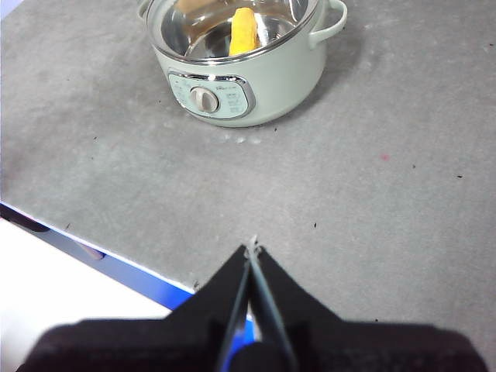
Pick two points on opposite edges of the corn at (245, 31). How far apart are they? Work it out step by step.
Real size ≈ 3.9 cm
Edges: (231, 31), (256, 31)
Size in the image = 256 - 231 = 25 px
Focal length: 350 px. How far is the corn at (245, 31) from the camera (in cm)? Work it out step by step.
Distance = focal length * real size / size in the image = 350 * 3.9 / 25 = 54.6 cm
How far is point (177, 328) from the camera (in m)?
0.056
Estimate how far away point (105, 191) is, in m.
0.517
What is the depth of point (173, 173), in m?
0.512
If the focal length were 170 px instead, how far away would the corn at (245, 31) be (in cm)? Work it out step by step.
Distance = focal length * real size / size in the image = 170 * 3.9 / 25 = 26.5 cm
